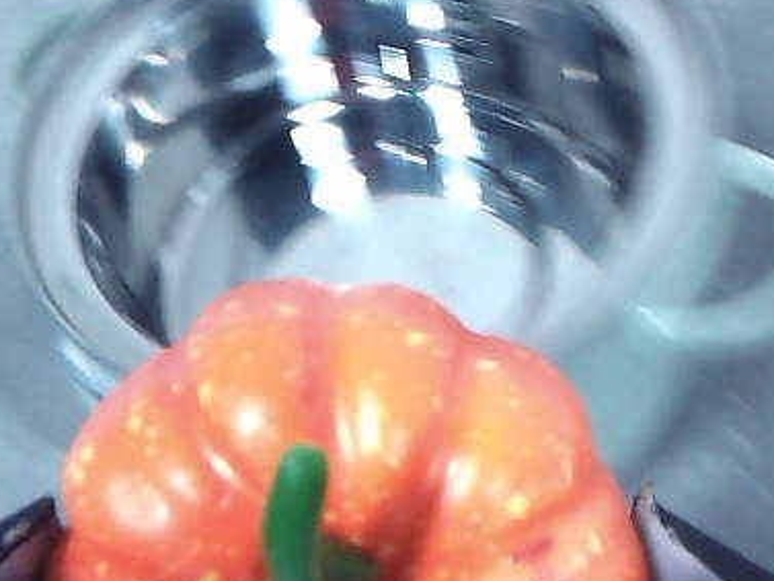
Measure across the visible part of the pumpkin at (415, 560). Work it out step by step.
Actual span: about 6.6 cm
Endpoints: (54, 557), (645, 562)
Span in pixels = sqrt((645 - 54)^2 + (562 - 557)^2) = 591 px
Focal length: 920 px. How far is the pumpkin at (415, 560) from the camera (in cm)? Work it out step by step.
Depth = focal length * actual span / span in pixels = 920 * 6.6 / 591 = 10.3 cm
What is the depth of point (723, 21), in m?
0.49
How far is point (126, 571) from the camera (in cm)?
9.9
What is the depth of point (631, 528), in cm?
10.7
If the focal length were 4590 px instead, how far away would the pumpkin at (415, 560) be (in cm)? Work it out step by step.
Depth = focal length * actual span / span in pixels = 4590 * 6.6 / 591 = 51.3 cm
